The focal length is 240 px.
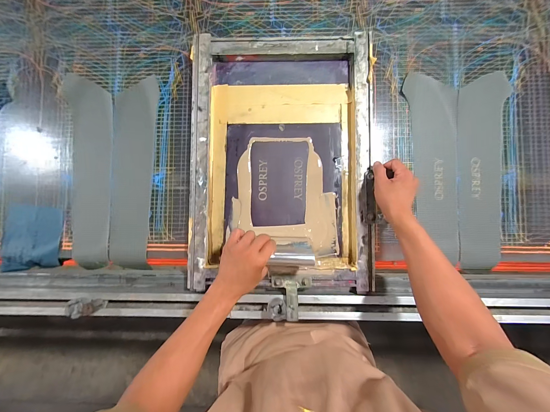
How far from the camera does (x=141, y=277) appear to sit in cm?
54.2

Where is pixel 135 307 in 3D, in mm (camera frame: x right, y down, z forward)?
(-313, 226, 533)

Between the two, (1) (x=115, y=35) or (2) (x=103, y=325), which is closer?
(1) (x=115, y=35)

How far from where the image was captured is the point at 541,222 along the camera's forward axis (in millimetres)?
532

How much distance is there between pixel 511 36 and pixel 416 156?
342 mm

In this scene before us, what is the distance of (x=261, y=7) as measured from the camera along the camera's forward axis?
56.6 cm

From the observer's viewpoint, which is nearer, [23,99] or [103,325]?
[23,99]

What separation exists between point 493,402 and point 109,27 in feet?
3.076

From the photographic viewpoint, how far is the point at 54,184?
0.566 meters

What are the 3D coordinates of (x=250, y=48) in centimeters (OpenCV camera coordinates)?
(-5.6, -35.8, 53.8)

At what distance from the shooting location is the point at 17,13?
585 mm

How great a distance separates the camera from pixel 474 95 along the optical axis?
529 millimetres

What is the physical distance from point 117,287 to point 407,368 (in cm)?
145.3

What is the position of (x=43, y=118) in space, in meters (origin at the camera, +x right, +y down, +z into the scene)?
(-0.562, -0.214, 0.579)

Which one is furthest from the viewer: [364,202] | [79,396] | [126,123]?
[79,396]

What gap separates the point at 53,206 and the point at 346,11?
828 mm

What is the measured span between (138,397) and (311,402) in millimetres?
218

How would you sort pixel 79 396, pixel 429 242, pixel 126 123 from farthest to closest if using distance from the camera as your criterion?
pixel 79 396, pixel 126 123, pixel 429 242

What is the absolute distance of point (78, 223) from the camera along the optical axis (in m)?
0.563

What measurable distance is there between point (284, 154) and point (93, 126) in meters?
0.458

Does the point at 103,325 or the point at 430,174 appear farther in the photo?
the point at 103,325

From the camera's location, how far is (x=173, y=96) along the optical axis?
564mm

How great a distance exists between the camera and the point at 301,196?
544 millimetres
